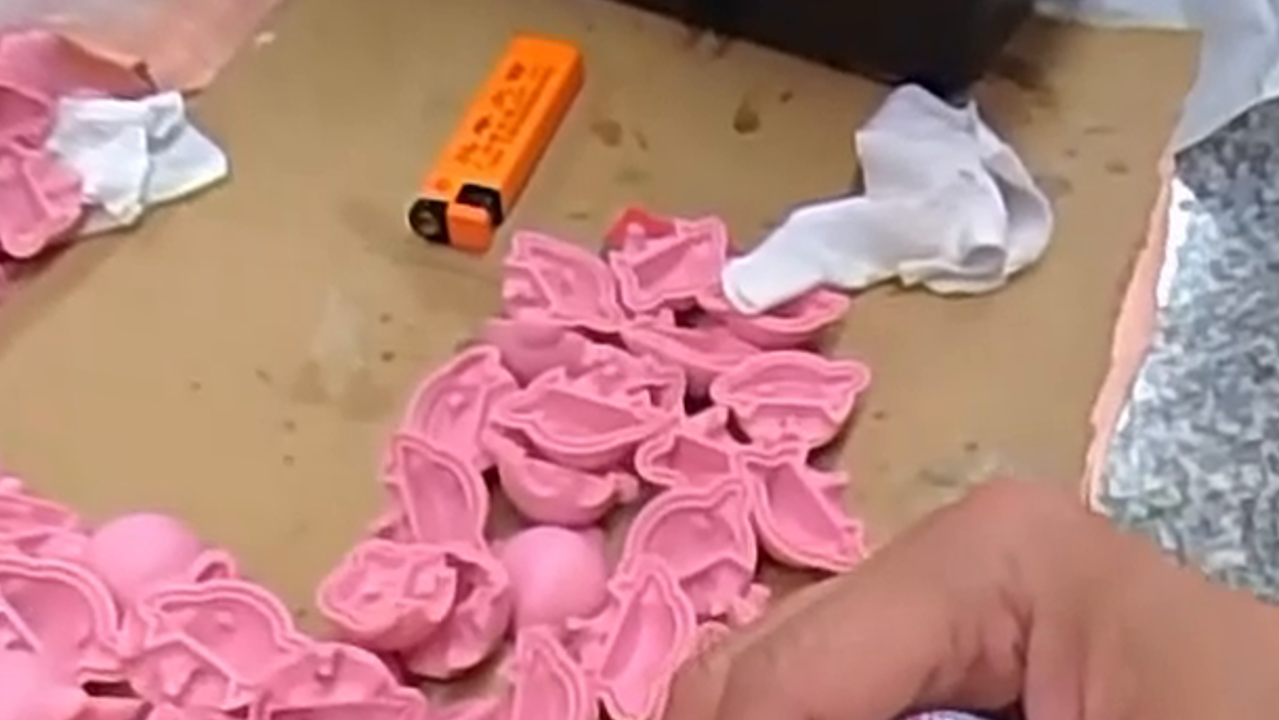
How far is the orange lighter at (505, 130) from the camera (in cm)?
46.5
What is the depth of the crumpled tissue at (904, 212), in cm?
44.4
